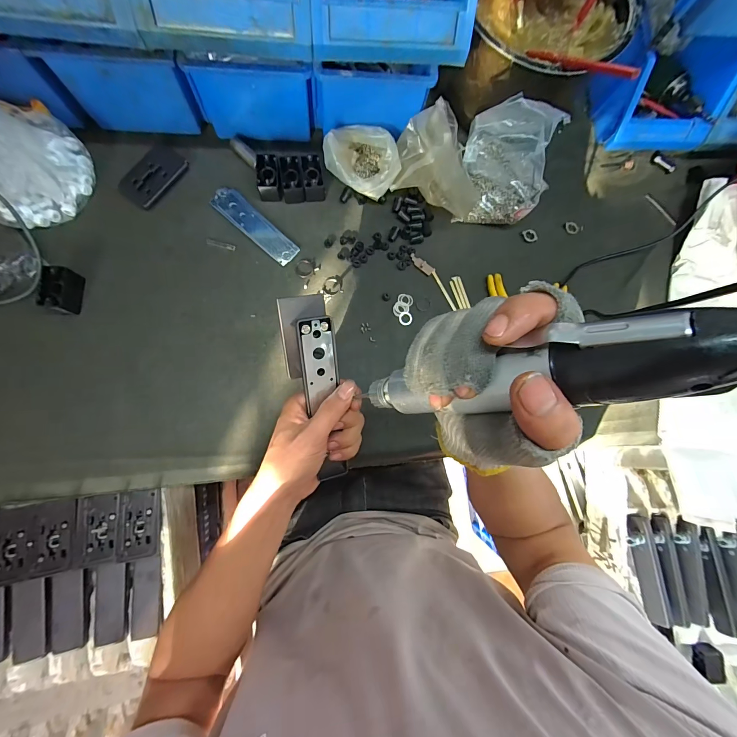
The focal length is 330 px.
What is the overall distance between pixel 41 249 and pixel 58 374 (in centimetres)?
16.7

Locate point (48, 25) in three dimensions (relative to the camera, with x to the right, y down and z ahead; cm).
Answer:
(-28.2, -30.3, 29.5)

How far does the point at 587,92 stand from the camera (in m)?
0.56

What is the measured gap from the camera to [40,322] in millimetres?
422

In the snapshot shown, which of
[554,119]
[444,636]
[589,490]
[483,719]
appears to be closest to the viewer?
[483,719]

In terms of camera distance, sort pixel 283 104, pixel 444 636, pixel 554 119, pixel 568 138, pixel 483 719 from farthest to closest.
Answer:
pixel 568 138
pixel 283 104
pixel 554 119
pixel 444 636
pixel 483 719

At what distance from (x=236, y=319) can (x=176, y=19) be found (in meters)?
0.29

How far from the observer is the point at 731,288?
0.17 metres

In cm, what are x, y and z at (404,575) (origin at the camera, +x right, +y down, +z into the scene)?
(4.2, 23.8, 38.5)

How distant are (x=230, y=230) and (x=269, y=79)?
18.6 cm

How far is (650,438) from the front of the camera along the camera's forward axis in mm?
485

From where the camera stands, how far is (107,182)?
461mm

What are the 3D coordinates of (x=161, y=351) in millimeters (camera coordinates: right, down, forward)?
(-270, -22, 437)

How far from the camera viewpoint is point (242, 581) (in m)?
0.34

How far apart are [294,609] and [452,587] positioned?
188 millimetres

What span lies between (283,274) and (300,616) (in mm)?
425

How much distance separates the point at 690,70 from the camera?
0.51m

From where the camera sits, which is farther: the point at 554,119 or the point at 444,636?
the point at 554,119

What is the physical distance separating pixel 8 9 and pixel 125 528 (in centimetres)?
53.0

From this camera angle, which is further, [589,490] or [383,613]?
[589,490]

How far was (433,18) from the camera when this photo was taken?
31.4cm

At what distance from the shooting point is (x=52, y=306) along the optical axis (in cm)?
40.4

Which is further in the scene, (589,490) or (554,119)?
(589,490)
